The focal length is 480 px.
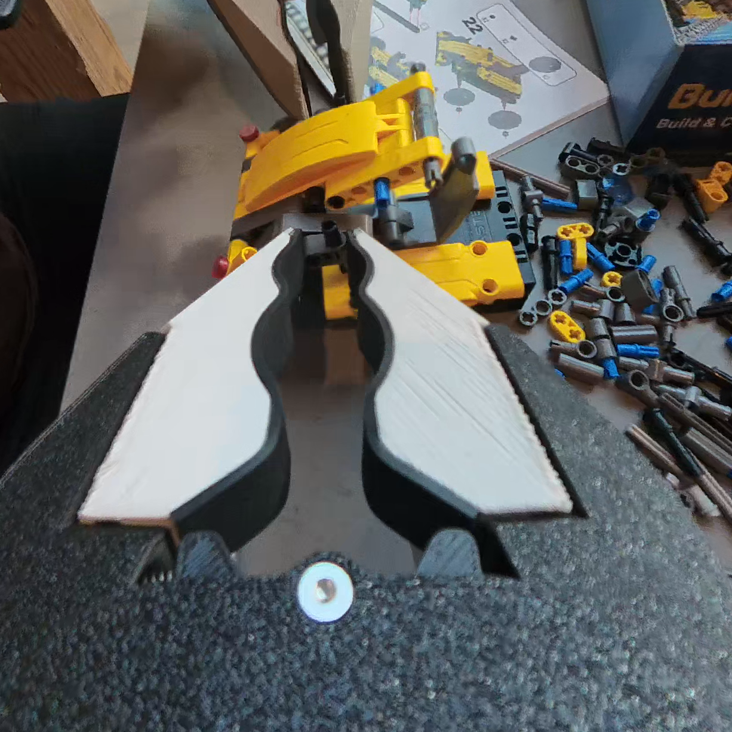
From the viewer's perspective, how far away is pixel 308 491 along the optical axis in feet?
0.617

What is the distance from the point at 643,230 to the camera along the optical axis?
209mm

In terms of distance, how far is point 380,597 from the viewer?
0.057 m

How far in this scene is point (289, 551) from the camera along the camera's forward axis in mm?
182

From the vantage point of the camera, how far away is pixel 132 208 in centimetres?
23.2

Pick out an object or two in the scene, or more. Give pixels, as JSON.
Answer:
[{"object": "blue box", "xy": [686, 33]}]

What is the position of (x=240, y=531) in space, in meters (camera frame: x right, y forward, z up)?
(-0.019, 0.075, -0.023)

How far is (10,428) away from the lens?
31.9 centimetres

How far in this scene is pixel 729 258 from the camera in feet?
0.681

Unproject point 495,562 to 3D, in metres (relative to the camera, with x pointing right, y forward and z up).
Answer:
(0.016, 0.067, -0.023)

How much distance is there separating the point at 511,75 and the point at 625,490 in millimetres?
254

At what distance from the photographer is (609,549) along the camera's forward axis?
0.221 feet
